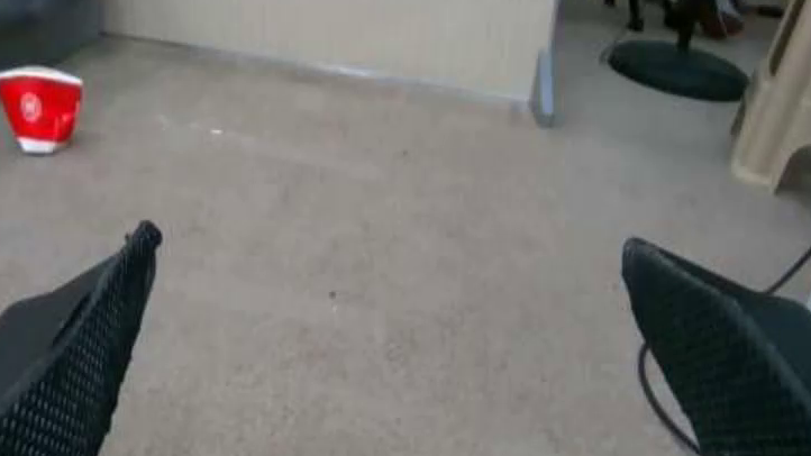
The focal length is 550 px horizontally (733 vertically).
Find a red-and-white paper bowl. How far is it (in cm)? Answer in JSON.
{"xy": [40, 98], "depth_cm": 95.8}
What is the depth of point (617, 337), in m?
0.706
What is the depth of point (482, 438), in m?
0.567
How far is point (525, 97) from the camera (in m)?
1.383
